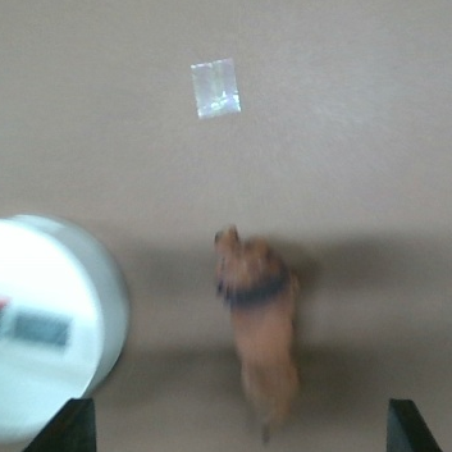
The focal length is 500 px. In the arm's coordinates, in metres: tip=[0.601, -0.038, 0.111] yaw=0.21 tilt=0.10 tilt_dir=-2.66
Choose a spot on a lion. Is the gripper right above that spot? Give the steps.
Lion: at (263, 333)
Where the gripper would land: (266, 337)
Gap right in the picture ≈ -0.002 m
Gap up in the picture ≈ 0.001 m
Picture right, in the arm's axes = (cos(yaw), sin(yaw)) = (cos(0.21), sin(0.21)) = (0.978, 0.208)
Picture up, in the arm's axes = (-sin(yaw), cos(yaw)) = (-0.208, 0.978)
Move = gap right × picture right + gap up × picture up = -0.002 × (0.978, 0.208) + 0.001 × (-0.208, 0.978) = (-0.002, 0.001) m
Target = tip + move = (0.601, -0.038) + (-0.002, 0.001) = (0.599, -0.037) m
Distance to move = √((-0.002)² + 0.001²) = 0.002 m
Lined up (within 0.02 m)? 0.002 < 0.02, so yes
